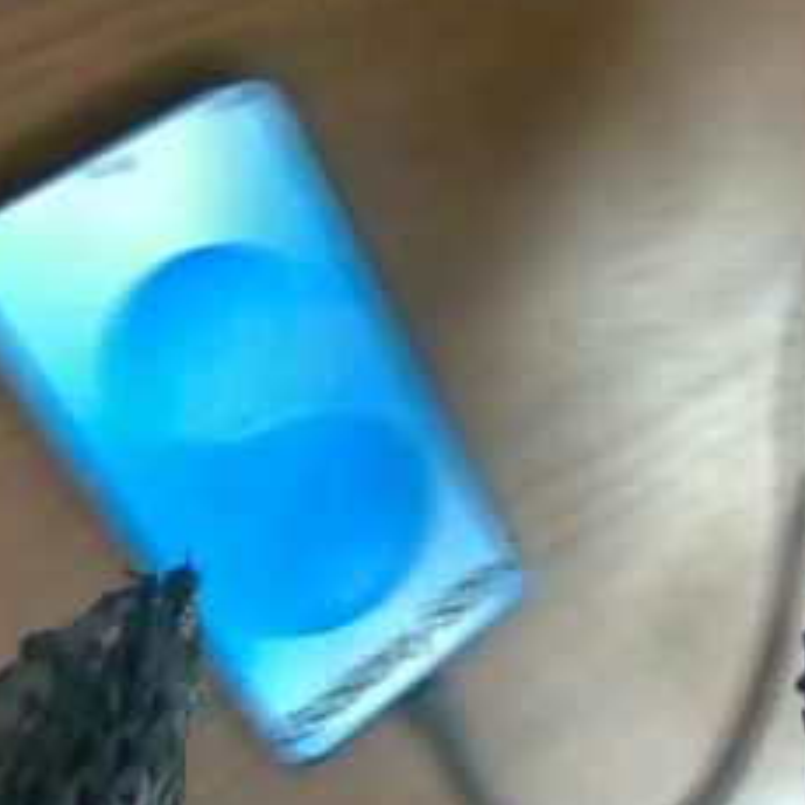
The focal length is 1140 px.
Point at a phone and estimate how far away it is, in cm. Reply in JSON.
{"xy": [159, 288], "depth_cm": 23.7}
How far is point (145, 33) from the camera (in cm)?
23.6
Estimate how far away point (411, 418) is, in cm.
27.5
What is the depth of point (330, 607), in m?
0.273
